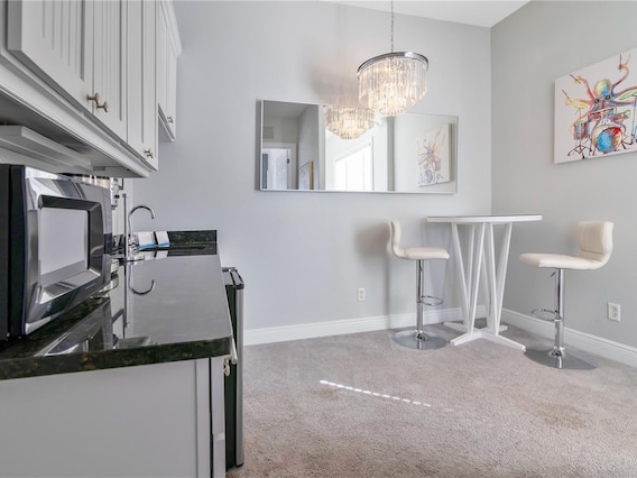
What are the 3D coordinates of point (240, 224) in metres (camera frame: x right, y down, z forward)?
(-0.63, -0.11, 2.76)

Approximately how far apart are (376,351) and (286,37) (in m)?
2.64

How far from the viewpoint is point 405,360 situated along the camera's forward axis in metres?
2.44

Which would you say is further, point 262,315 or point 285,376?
point 262,315

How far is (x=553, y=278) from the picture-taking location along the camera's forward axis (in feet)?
9.25

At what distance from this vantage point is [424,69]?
8.27ft

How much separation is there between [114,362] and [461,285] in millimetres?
2913

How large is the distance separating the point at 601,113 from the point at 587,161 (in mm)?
335

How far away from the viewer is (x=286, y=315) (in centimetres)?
290

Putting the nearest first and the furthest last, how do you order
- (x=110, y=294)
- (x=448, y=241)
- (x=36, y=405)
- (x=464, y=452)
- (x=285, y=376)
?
1. (x=36, y=405)
2. (x=110, y=294)
3. (x=464, y=452)
4. (x=285, y=376)
5. (x=448, y=241)

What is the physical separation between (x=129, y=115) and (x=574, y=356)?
3.11 metres

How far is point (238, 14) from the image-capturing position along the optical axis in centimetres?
271

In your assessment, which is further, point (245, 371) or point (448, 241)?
point (448, 241)

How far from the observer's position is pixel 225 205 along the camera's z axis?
272 cm

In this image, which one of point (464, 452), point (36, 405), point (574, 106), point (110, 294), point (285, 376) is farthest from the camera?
point (574, 106)

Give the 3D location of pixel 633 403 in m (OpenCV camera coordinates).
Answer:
(1.73, 0.90, 1.86)

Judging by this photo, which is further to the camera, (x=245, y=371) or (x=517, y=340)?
(x=517, y=340)

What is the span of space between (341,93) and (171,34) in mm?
1390

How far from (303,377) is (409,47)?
2995 mm

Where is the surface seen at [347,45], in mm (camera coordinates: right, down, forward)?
(252, -1692, 2979)

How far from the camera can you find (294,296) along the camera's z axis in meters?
2.91

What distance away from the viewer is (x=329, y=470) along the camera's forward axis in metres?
1.39

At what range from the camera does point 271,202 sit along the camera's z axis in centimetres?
283
